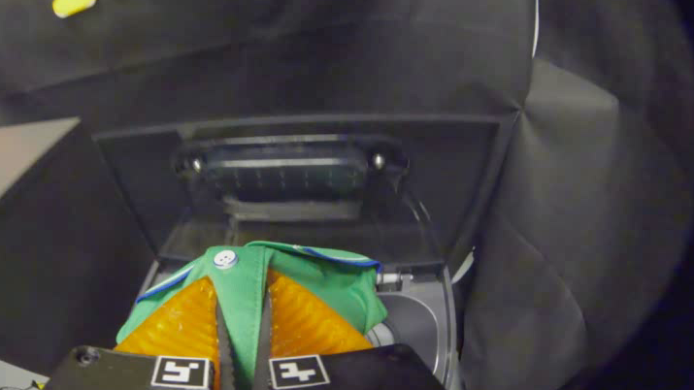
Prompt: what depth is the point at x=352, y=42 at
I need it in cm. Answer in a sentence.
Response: The point at x=352, y=42 lies at roughly 52.2 cm from the camera.

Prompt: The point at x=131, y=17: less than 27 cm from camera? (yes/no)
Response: No

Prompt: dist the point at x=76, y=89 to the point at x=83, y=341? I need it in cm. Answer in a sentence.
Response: The point at x=76, y=89 and the point at x=83, y=341 sit about 60.2 cm from each other.

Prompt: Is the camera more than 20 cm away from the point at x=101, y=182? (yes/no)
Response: Yes

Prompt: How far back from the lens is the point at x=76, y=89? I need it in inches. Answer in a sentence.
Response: Seen from the camera, the point at x=76, y=89 lies at a depth of 17.7 in.

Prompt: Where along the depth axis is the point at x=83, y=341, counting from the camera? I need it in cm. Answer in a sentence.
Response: Relative to the camera, the point at x=83, y=341 sits at a depth of 24.2 cm.

